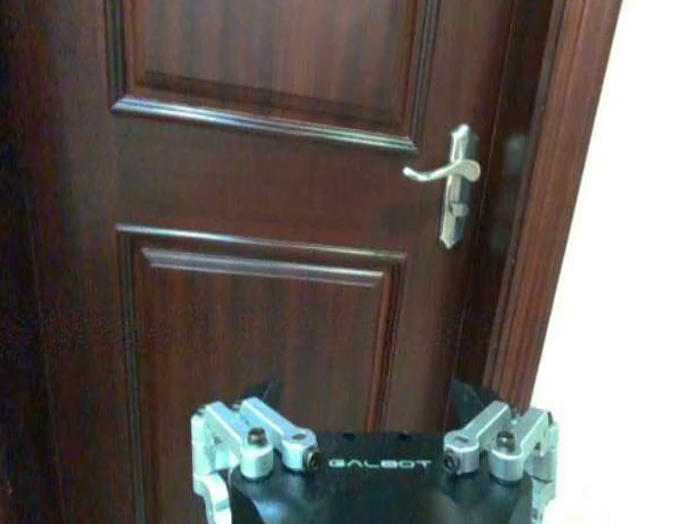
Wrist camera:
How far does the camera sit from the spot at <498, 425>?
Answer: about 14.8 centimeters
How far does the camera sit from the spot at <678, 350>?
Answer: about 61.1 centimeters
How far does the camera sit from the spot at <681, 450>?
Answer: about 66.1 centimeters
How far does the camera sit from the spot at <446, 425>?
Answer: about 68.5 centimeters
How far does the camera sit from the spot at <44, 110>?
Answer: about 49.7 centimeters
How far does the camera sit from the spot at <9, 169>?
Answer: about 48.4 centimeters
